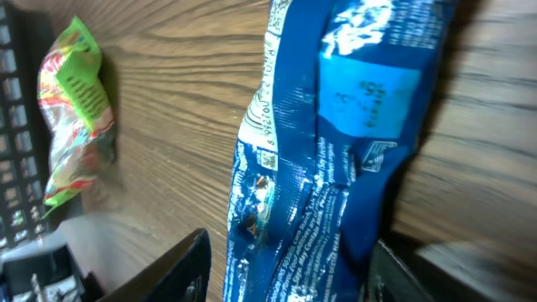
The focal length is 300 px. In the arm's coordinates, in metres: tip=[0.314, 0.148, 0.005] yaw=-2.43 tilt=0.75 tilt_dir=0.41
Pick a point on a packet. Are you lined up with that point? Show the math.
Packet: at (74, 102)
Where the gripper would land if lowered vertically: (287, 245)
Error right in the image ≈ -0.223 m
Error up in the image ≈ 0.030 m
Image right, in the arm's axes = (cos(yaw), sin(yaw)) = (cos(-2.43), sin(-2.43)) = (-0.757, -0.653)
Image up, in the arm's axes = (-sin(yaw), cos(yaw)) = (0.653, -0.757)
Move = error right · image right + error up · image up = -0.223 · (-0.757, -0.653) + 0.030 · (0.653, -0.757) = (0.188, 0.123) m
Target = tip + move = (0.314, 0.148) + (0.188, 0.123) = (0.502, 0.271) m
Length of the move = √(0.188² + 0.123²) = 0.225 m
Lined up (within 0.02 m)? 0.225 ≥ 0.02, so no
